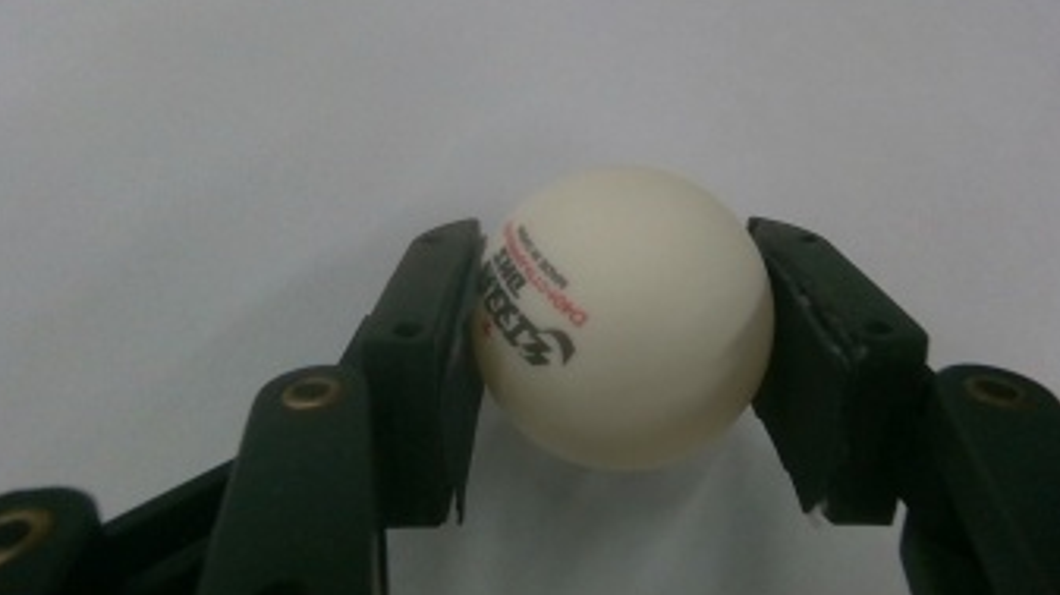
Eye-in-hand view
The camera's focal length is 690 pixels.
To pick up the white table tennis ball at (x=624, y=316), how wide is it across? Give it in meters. 0.03 meters
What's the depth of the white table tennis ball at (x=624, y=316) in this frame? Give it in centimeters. 6 centimeters
